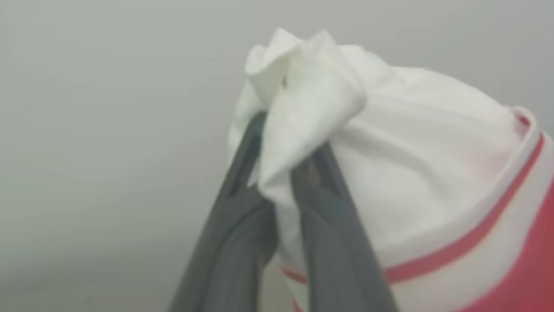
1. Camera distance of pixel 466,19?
50.1 cm
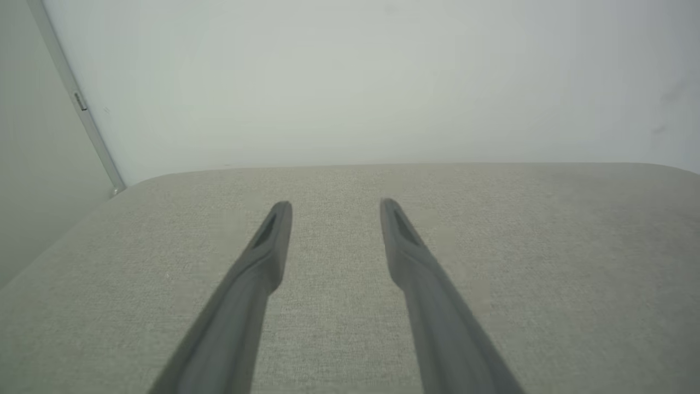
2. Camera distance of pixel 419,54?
55.0 cm
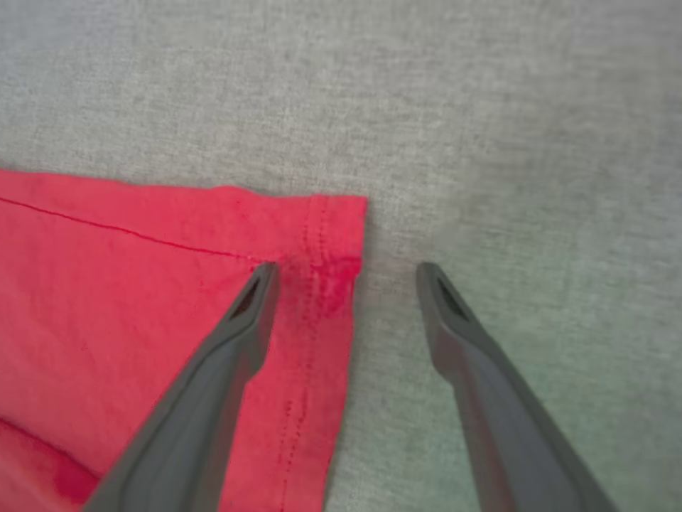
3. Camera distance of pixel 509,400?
6.4 cm
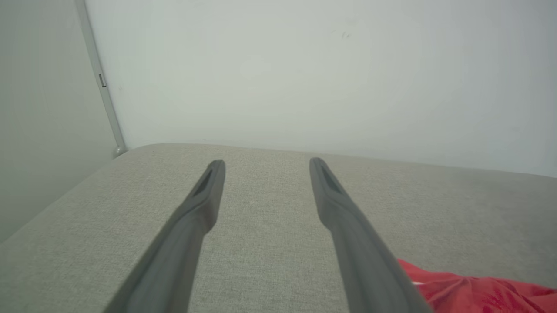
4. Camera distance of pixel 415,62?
53.4 cm
